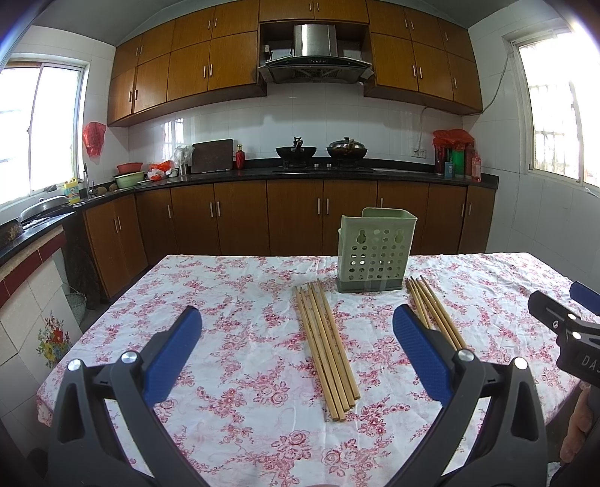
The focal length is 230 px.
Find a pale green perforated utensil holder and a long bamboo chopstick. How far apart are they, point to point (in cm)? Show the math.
Pale green perforated utensil holder: at (375, 241), depth ~ 36.2 cm
Long bamboo chopstick: at (299, 298), depth ~ 38.1 cm
Offset in the image plane ~ 15.8 cm
Depth offset = 38.1 - 36.2 = 1.9 cm
Distance = sqrt(offset in the image plane**2 + depth offset**2) = sqrt(15.8**2 + 1.9**2) = 15.9 cm
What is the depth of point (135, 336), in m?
0.265
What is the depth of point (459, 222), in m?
1.491
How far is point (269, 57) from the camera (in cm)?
152.8
